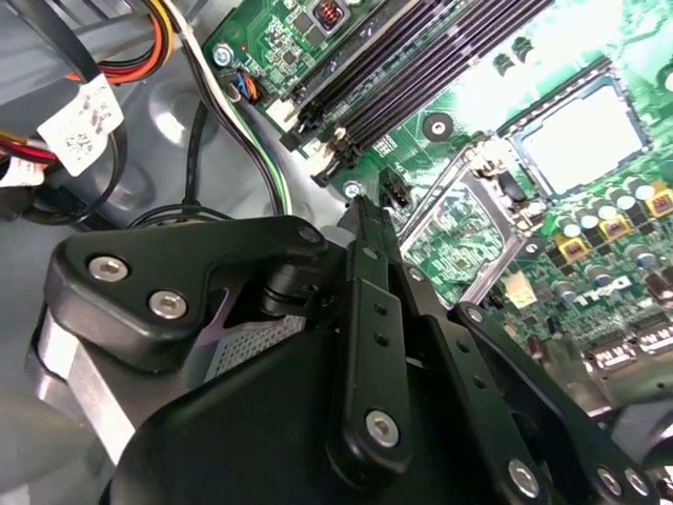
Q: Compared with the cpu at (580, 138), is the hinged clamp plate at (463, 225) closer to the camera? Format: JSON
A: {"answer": false}
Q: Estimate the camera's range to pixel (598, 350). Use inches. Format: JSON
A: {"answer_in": 8.9}
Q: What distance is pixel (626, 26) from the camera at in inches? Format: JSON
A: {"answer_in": 5.4}
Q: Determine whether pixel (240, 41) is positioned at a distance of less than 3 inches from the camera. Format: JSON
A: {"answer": false}
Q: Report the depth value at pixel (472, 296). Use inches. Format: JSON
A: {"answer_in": 8.2}
